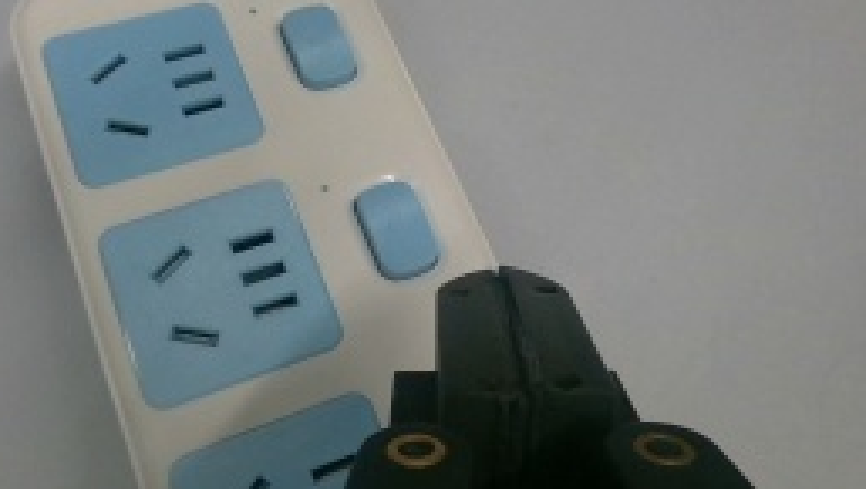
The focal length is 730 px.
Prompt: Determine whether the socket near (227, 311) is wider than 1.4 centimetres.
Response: yes

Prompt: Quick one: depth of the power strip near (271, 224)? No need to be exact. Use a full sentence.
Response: The distance between the lens and the power strip near (271, 224) is 13 centimetres.

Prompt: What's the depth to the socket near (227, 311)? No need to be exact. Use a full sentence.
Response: The camera is separated from the socket near (227, 311) by 13 centimetres.

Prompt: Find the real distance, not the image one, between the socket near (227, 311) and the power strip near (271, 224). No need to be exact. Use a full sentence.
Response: Taking depth into account, the socket near (227, 311) and the power strip near (271, 224) are 2 centimetres apart.

